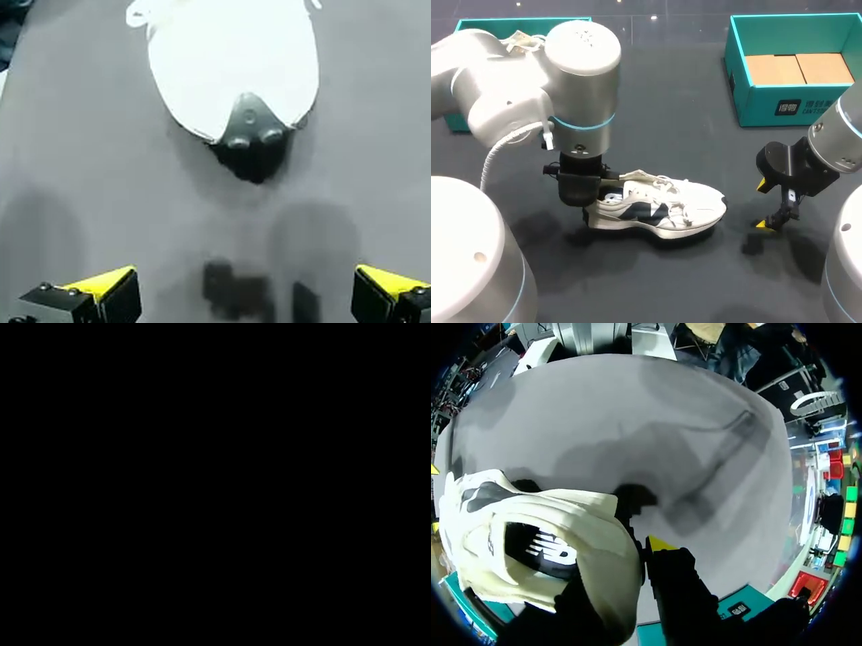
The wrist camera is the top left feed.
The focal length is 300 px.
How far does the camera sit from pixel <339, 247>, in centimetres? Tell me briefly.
Pixel <339, 247> appears at a camera distance of 21.4 cm.
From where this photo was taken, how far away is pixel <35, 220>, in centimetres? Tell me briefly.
The depth of pixel <35, 220> is 26.3 cm.
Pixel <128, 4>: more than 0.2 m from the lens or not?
Yes.
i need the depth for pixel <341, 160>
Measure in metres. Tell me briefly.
From where the picture was taken, pixel <341, 160> is about 0.238 m away.
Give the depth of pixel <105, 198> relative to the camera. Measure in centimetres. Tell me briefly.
The depth of pixel <105, 198> is 25.9 cm.
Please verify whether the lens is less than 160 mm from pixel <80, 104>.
No.
